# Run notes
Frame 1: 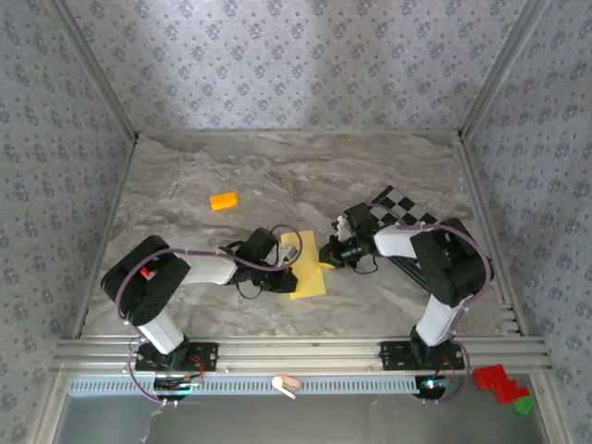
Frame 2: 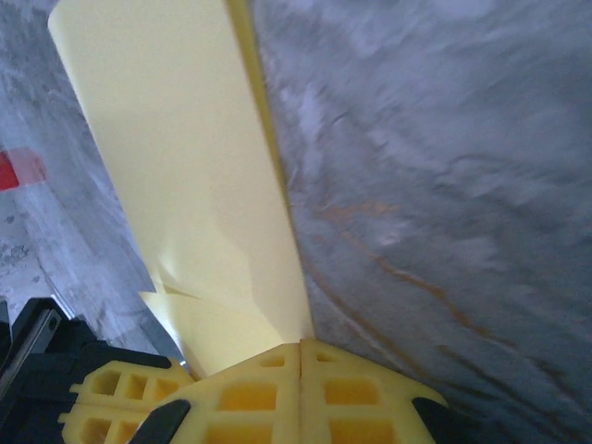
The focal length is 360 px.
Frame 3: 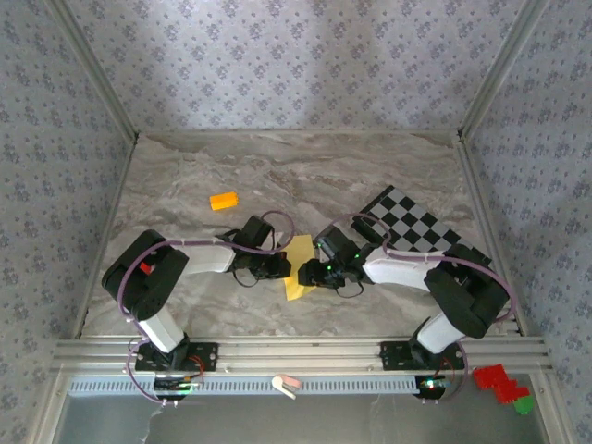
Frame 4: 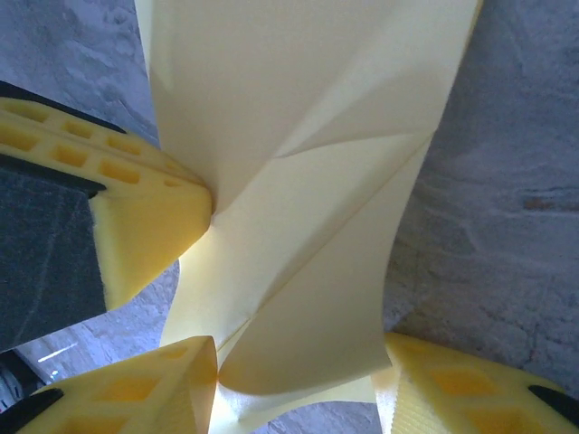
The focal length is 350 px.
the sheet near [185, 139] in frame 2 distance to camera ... 10 cm
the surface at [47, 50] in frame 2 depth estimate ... 17 cm
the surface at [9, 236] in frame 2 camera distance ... 59 cm
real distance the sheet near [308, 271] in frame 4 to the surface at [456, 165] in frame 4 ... 5 cm
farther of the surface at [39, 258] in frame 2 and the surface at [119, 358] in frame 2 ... the surface at [39, 258] in frame 2
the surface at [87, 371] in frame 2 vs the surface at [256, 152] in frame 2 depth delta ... 7 cm
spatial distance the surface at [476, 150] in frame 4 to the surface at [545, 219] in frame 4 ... 2 cm
